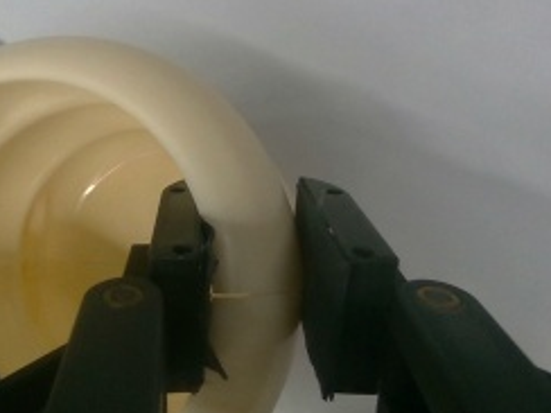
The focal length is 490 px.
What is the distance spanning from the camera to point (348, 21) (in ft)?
0.620

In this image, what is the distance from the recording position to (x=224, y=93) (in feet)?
0.628

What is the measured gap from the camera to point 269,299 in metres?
0.082

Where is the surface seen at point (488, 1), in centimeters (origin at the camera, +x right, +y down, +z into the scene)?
(7.5, -7.3, 18.5)

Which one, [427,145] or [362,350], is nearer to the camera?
[362,350]

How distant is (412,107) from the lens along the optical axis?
18.5cm

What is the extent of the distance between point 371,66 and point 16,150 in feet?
0.430

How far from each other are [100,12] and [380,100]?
121 mm

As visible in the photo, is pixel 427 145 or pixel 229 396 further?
pixel 427 145

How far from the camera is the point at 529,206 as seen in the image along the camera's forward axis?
17.9 cm

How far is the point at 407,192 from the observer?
0.183 m

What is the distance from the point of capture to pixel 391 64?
0.611ft

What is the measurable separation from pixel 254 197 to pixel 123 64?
0.032 m

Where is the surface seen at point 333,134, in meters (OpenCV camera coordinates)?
(0.021, -0.027, 0.186)

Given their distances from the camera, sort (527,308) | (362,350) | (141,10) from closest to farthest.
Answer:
(362,350) < (527,308) < (141,10)

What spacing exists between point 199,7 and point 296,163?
7.5cm

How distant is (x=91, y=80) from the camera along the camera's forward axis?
0.078 meters

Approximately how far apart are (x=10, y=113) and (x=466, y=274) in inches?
5.98

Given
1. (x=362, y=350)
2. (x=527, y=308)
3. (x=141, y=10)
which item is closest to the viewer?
(x=362, y=350)

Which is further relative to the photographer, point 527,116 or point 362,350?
point 527,116

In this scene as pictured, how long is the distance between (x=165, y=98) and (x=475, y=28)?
0.146 metres

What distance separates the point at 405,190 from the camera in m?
0.183

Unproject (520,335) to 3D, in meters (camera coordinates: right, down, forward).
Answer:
(0.080, 0.042, 0.176)
